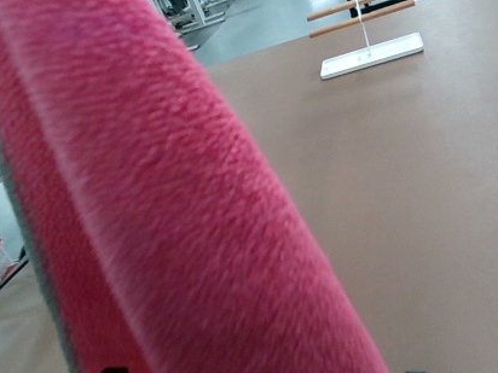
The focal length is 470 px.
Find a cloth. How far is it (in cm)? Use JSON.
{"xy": [184, 272], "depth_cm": 12.9}
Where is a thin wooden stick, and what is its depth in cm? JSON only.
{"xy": [399, 6], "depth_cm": 123.2}
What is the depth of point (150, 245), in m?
0.13
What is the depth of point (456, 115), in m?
0.74
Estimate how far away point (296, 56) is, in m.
1.25
